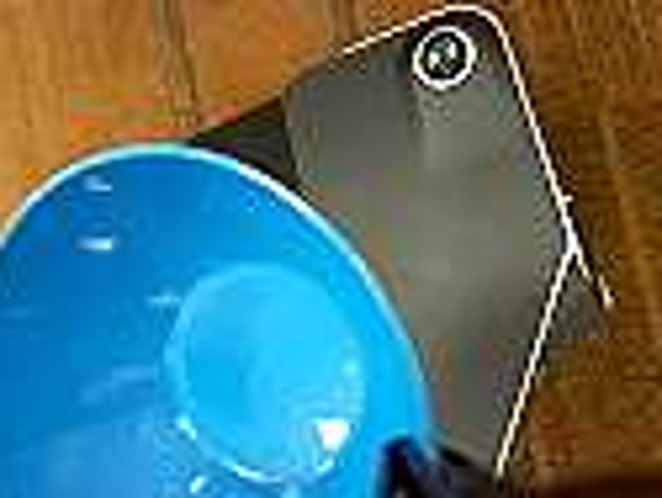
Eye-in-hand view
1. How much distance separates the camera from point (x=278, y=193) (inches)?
5 in
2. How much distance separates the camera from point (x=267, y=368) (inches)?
7 in
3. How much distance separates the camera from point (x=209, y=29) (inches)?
35 in
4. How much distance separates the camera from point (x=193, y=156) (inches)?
5 in
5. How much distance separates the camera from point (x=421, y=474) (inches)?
4 in
